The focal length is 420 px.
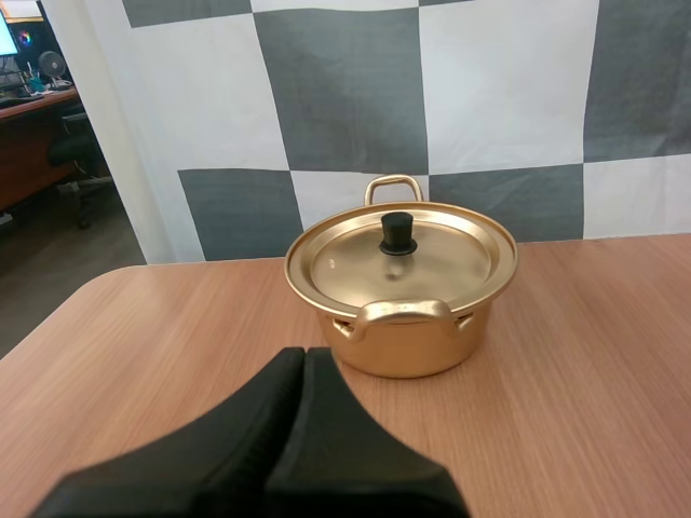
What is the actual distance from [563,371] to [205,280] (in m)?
0.347

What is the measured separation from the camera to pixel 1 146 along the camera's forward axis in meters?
2.781

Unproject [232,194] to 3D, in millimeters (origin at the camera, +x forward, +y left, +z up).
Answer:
(512, 147, 77)

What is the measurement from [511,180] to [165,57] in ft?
1.301

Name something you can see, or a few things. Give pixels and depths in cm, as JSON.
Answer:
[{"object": "pot", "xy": [404, 313], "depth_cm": 22.8}]

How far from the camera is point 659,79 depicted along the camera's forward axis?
0.392 metres

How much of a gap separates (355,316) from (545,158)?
0.304 meters

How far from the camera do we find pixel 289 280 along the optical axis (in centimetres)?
28.4

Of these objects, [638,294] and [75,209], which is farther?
[75,209]

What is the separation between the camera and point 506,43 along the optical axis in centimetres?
40.0

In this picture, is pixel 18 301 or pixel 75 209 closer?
pixel 18 301

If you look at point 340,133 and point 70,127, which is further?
point 70,127

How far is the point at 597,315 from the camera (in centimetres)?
33.4

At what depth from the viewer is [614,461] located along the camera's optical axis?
228mm

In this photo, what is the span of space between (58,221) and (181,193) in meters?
2.931

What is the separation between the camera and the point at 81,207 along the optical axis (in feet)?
9.427

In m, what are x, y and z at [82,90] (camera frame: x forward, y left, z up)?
(0.479, 0.312, 0.194)

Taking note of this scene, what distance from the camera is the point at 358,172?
45.9 cm
